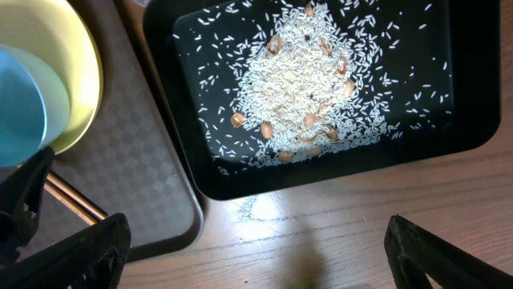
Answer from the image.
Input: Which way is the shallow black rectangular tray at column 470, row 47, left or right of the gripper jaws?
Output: right
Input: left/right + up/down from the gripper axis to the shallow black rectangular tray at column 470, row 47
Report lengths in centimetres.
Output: right 18.5 cm; up 5.4 cm
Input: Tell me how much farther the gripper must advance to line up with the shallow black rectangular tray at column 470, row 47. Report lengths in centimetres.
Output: ~16.4 cm
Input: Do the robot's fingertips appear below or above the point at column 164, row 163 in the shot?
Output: below
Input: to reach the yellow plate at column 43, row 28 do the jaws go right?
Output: no
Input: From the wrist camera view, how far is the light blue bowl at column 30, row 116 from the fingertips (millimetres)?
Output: ~295 mm
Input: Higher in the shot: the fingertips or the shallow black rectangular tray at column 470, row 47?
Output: the shallow black rectangular tray at column 470, row 47
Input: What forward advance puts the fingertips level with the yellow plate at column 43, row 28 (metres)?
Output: ~0.204 m
